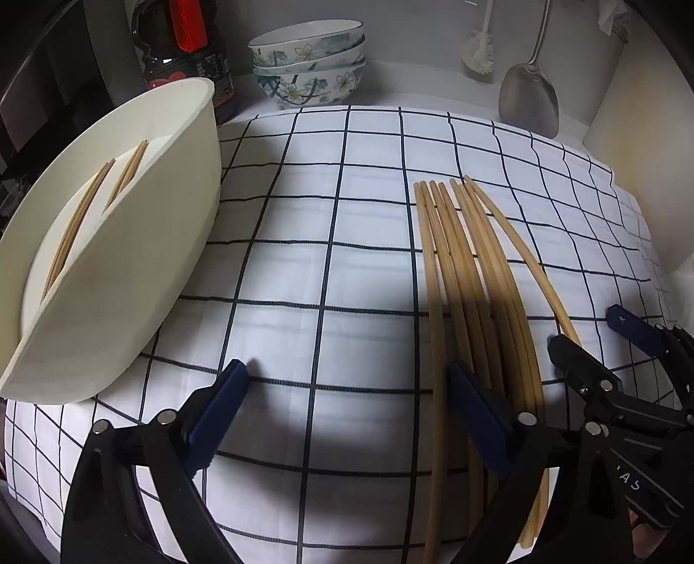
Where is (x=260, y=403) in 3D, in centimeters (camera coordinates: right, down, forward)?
(-3.9, 5.1, 10.9)

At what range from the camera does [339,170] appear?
182 mm

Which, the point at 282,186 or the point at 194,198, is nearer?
the point at 194,198

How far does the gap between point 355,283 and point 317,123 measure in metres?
0.16

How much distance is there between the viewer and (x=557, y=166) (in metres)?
0.19

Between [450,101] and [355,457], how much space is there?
39.4 centimetres

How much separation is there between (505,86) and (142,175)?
33.9 centimetres

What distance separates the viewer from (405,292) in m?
0.14

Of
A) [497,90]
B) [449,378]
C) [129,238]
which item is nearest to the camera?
[129,238]

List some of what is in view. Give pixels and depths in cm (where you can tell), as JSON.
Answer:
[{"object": "checked cloth", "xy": [329, 269], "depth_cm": 14.2}, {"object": "cream tray", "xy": [112, 260]}]

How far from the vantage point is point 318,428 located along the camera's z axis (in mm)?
104

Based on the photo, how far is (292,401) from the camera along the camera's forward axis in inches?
4.32

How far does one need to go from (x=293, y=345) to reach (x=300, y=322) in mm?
12

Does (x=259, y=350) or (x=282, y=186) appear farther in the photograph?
(x=282, y=186)

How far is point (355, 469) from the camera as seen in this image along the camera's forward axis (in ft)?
0.31

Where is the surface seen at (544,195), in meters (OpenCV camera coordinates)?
(0.178, -0.086, 0.180)

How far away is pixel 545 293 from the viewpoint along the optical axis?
0.14 metres

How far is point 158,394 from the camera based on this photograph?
10.6 cm
